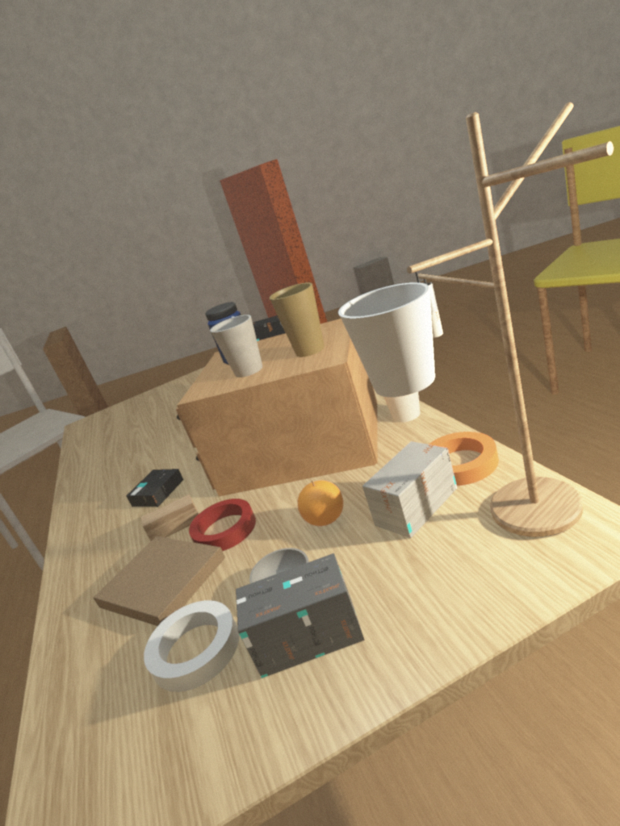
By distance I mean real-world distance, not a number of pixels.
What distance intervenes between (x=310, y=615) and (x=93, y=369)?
413.4cm

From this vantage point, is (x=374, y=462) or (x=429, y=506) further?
(x=374, y=462)

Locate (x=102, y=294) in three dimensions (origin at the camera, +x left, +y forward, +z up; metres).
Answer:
(1.549, 4.058, 0.887)

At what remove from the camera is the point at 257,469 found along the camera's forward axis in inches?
37.14

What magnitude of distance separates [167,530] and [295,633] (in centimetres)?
39.8

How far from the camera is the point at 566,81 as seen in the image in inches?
143.24

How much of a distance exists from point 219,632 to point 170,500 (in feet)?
1.36

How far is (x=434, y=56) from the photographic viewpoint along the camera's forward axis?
11.614 feet

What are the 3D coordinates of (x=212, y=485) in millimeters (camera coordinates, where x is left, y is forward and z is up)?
(176, 984, -131)

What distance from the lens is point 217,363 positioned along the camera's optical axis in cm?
104.4

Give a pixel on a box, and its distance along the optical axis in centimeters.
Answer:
(159, 579), 77.9 centimeters

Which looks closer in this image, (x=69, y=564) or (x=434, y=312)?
(x=434, y=312)

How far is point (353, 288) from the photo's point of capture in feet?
13.57

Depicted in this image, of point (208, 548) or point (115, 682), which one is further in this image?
point (208, 548)

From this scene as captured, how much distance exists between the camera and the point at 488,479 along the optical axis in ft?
2.58

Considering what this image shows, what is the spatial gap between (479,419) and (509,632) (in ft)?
5.35

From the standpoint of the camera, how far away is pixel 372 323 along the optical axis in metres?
0.46

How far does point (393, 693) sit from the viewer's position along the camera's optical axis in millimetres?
536
